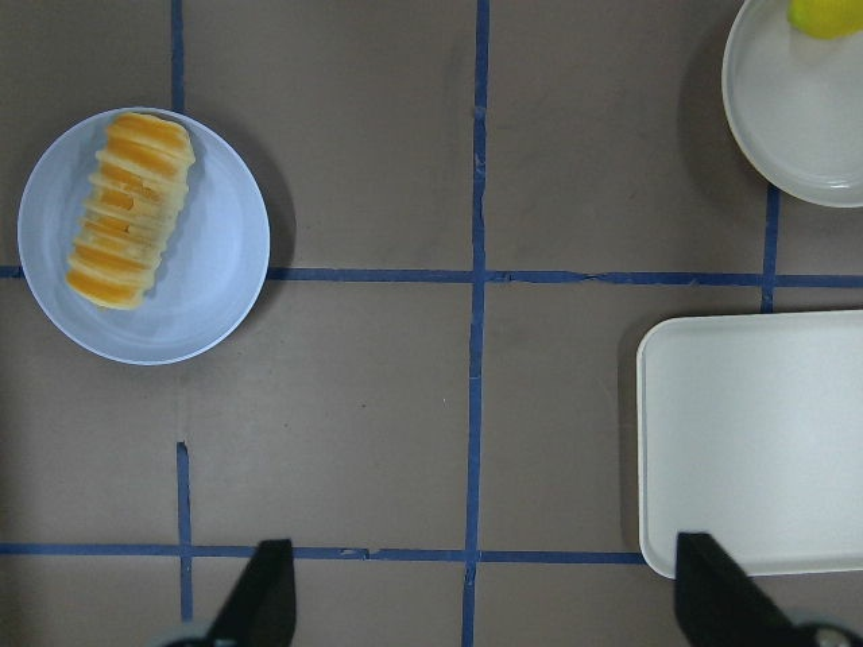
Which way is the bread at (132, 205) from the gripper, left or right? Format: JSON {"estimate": "left"}
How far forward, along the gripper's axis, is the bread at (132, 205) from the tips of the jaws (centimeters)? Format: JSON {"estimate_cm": 32.3}
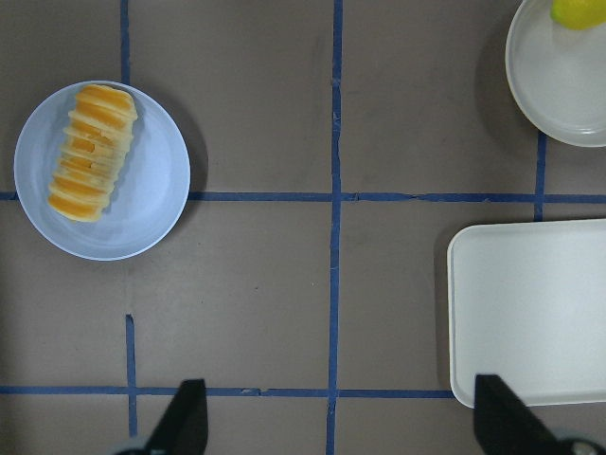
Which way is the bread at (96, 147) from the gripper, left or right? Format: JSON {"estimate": "left"}
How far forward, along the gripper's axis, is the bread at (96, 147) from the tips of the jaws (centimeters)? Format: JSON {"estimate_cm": 32.5}
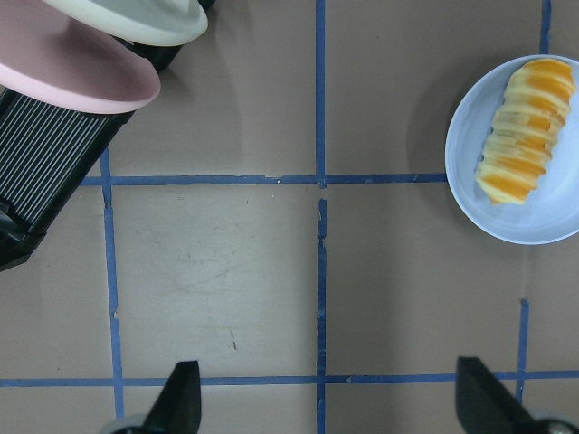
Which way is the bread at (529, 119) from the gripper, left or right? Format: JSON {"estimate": "right"}
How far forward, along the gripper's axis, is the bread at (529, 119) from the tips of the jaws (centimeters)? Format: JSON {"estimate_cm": 27.9}
